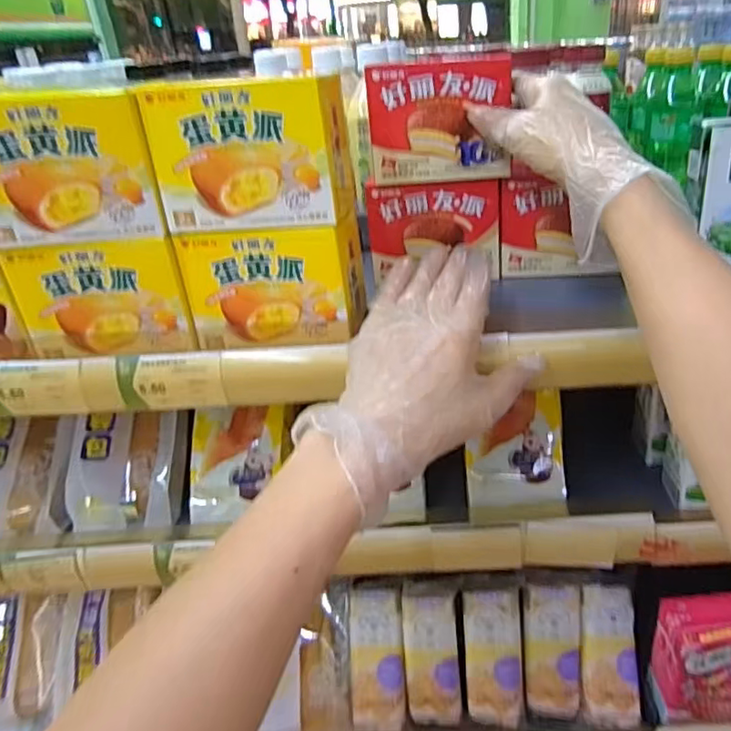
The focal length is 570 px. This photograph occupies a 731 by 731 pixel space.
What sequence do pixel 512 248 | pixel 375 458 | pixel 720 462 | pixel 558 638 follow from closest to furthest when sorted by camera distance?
pixel 720 462
pixel 375 458
pixel 512 248
pixel 558 638

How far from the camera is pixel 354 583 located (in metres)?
0.57

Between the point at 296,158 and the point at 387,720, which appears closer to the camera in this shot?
the point at 296,158

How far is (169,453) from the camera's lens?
1.715 feet

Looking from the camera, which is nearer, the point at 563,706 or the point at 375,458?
the point at 375,458

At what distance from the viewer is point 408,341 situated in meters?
0.33

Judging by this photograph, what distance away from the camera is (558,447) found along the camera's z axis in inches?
18.14

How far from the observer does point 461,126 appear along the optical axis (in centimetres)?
39.4

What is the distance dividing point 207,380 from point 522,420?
0.25 meters

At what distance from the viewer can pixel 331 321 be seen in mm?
380

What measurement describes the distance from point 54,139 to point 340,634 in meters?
0.45

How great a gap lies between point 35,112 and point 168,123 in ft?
0.23

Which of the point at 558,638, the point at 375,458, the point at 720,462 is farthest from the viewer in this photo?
the point at 558,638

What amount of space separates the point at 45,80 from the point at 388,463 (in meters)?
0.55

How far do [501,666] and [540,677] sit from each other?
0.04 m

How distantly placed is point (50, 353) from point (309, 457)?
8.72 inches

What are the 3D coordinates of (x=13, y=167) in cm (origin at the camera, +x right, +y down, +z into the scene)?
(-20.2, -11.8, 34.8)

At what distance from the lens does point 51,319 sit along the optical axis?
0.40 meters

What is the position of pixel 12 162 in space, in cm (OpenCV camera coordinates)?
(-20.2, -12.0, 34.6)

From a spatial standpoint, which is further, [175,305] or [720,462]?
[175,305]

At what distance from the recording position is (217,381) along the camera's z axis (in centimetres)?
39.9

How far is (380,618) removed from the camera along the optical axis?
21.29 inches

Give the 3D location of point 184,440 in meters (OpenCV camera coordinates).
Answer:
(-0.152, 0.060, 0.527)
